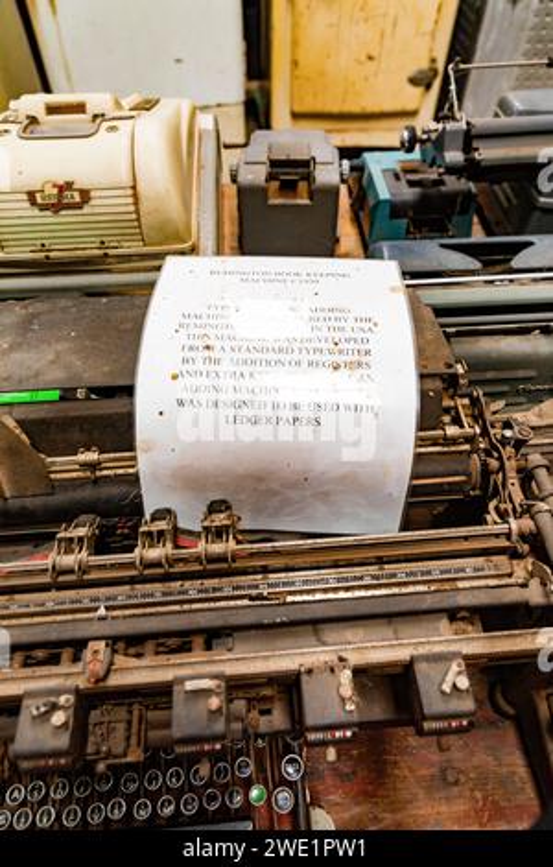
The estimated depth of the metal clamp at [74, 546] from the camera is five hundred eighty-six millimetres.
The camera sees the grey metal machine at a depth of eight hundred eighty millimetres.
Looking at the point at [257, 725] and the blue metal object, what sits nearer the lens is the point at [257, 725].
